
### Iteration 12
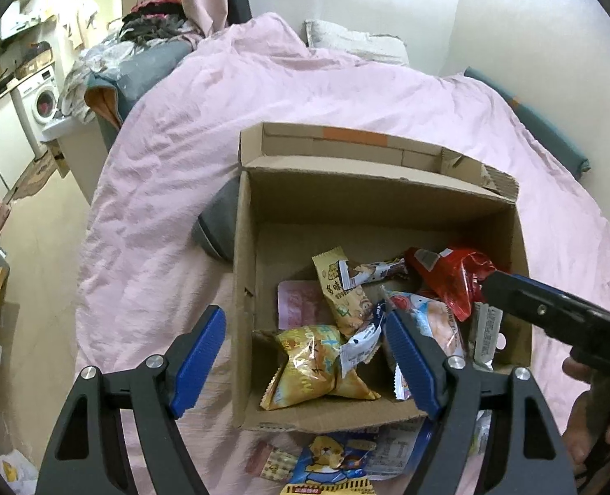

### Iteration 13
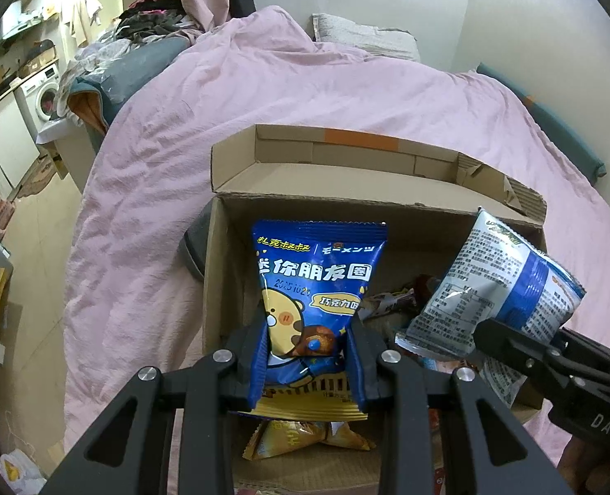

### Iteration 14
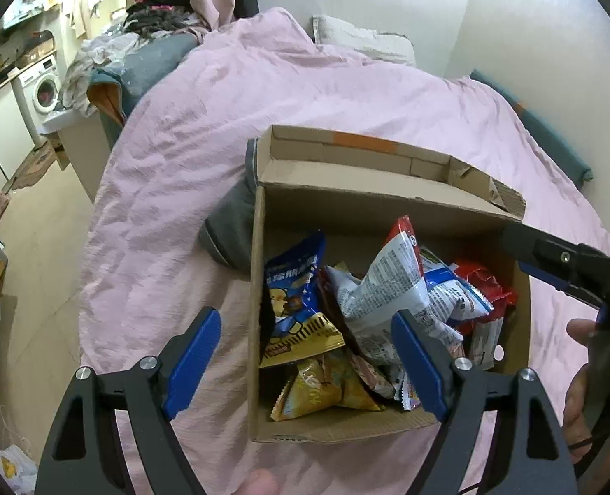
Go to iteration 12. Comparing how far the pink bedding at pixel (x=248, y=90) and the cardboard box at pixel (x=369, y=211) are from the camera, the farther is the pink bedding.
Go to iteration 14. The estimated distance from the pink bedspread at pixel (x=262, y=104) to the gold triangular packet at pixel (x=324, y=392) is 53.3 centimetres.
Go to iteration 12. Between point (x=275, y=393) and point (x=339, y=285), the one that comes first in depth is point (x=275, y=393).
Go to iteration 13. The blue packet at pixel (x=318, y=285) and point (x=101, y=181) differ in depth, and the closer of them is the blue packet at pixel (x=318, y=285).
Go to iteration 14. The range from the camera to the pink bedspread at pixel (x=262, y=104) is 48.2 centimetres.
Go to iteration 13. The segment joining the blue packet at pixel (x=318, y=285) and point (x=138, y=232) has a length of 27.0 centimetres.
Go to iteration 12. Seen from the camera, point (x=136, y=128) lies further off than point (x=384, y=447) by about 13.5 centimetres.
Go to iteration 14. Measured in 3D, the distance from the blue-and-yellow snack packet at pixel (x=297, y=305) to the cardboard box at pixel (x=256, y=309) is 3.4 centimetres.
